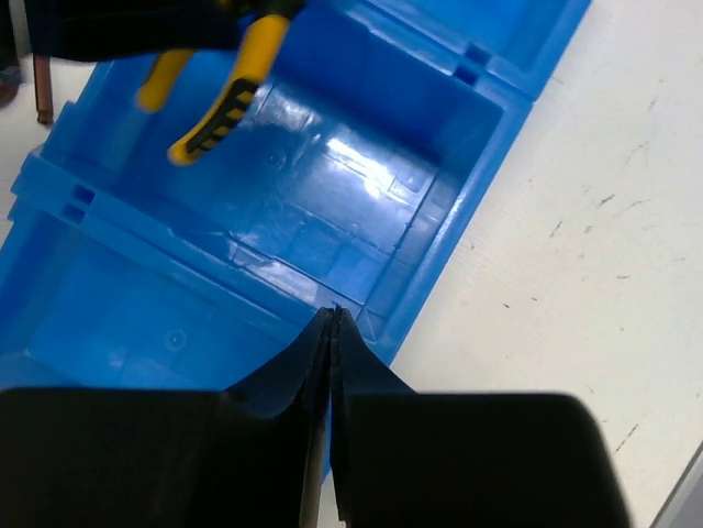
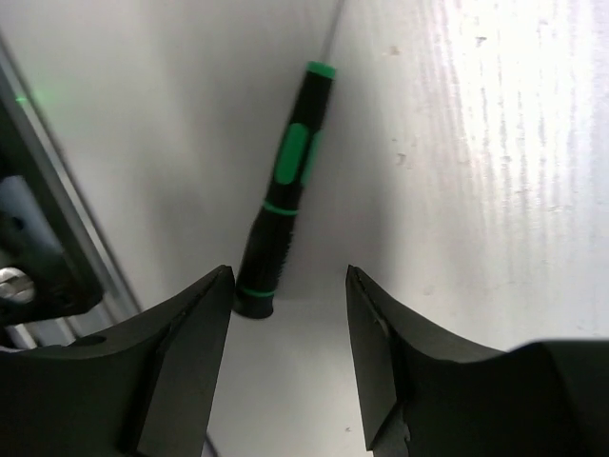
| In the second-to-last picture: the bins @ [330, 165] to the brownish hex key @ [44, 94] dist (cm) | 21.3 |
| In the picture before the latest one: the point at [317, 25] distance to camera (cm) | 22.8 |
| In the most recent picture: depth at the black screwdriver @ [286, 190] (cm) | 13.0 |
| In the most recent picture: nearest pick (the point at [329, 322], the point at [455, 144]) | point at [455, 144] |
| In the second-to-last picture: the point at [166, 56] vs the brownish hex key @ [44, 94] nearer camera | point at [166, 56] |
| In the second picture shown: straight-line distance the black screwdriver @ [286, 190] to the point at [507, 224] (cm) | 7.8 |
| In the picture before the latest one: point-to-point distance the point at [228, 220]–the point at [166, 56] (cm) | 12.6 |
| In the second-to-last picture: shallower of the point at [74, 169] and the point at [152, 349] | point at [74, 169] |
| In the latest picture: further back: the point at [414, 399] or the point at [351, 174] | point at [351, 174] |
